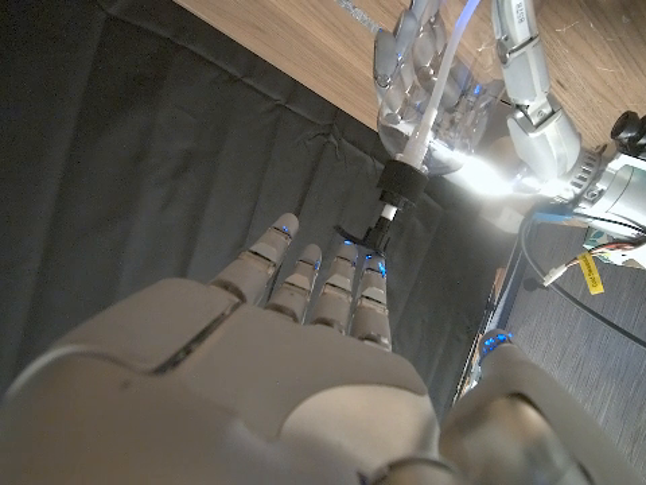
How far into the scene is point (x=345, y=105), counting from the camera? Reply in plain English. Point (x=345, y=105) is at a depth of 640 millimetres.
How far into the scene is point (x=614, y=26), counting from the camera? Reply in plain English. Point (x=614, y=26) is at a depth of 257 millimetres.
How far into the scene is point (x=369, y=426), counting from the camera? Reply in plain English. Point (x=369, y=426) is at a depth of 59 millimetres.
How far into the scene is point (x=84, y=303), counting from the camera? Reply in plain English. Point (x=84, y=303) is at a depth of 549 millimetres.
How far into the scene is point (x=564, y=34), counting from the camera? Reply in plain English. Point (x=564, y=34) is at a depth of 285 millimetres.
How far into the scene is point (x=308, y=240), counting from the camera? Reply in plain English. Point (x=308, y=240) is at a depth of 692 millimetres.
